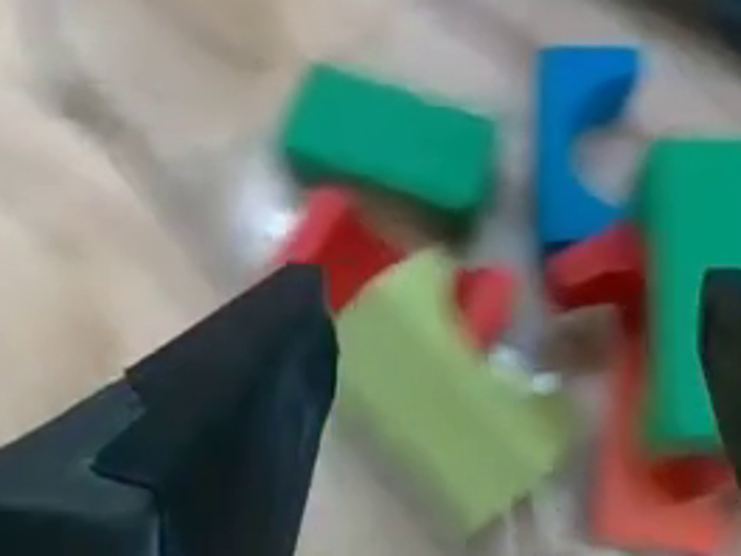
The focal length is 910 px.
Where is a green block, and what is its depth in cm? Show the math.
Location: (467, 431)
Endpoints: (362, 294), (526, 493)
Size in the image = sqrt((526 - 362)**2 + (493 - 294)**2) = 258 px
Actual size ~ 6.2 cm
Depth = focal length * actual size / size in the image = 910 * 6.2 / 258 = 21.9 cm
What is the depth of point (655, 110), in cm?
29.7
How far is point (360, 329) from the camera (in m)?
0.228
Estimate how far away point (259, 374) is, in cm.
7.9
